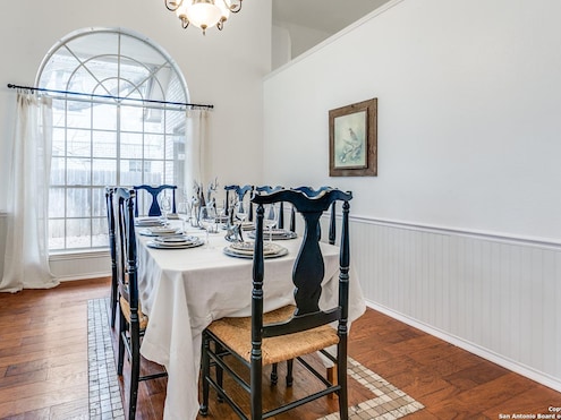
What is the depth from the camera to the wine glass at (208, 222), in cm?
254.1
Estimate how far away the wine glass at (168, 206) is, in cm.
255.1
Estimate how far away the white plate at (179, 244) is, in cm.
180.7
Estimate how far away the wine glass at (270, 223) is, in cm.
197.2
